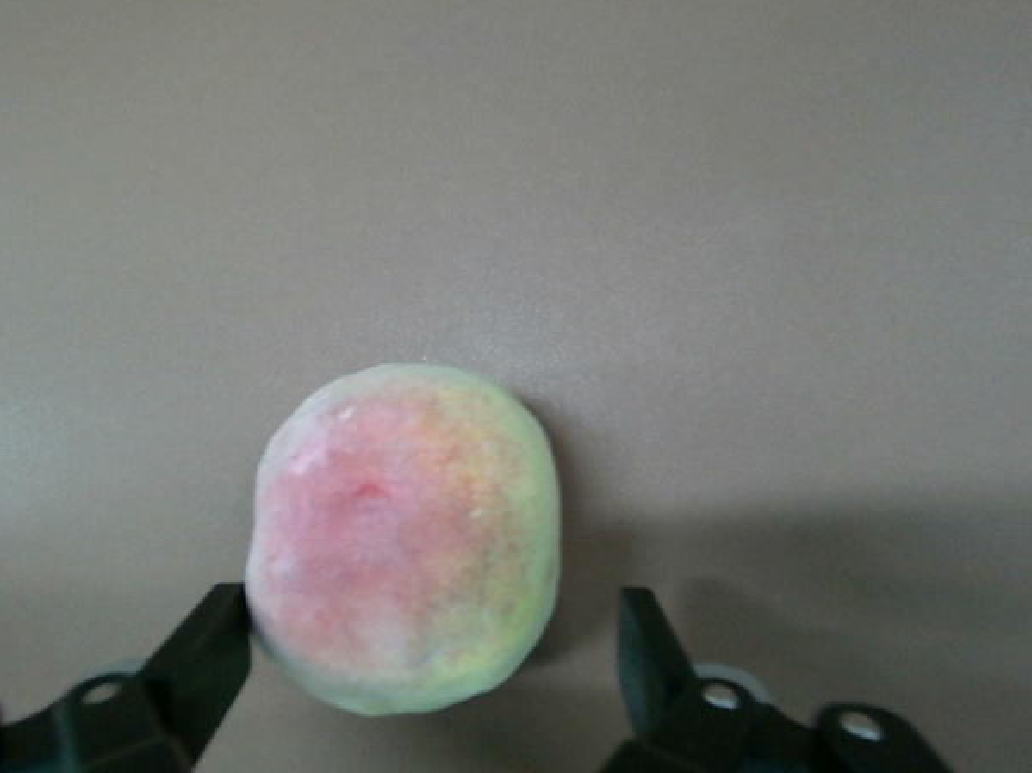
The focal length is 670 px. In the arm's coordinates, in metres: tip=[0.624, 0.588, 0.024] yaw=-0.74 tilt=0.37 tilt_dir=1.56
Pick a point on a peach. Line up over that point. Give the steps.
Peach: at (402, 558)
Spot straight below the gripper: (441, 604)
Error right in the image ≈ 0.005 m, after correcting for the viewing angle (in raw pixels, the point is left of the landing spot)
Error up in the image ≈ 0.017 m
Image right, in the arm's axes = (cos(yaw), sin(yaw)) = (cos(-0.74), sin(-0.74)) = (0.738, -0.674)
Image up, in the arm's axes = (-sin(yaw), cos(yaw)) = (0.674, 0.738)
Move = error right × image right + error up × image up = 0.005 × (0.738, -0.674) + 0.017 × (0.674, 0.738) = (0.015, 0.009) m
Goal = tip + move = (0.624, 0.588) + (0.015, 0.009) = (0.639, 0.597) m
Distance to move = √(0.015² + 0.009²) = 0.017 m
Already lined up (within 0.02 m)? 0.017 < 0.02, so yes
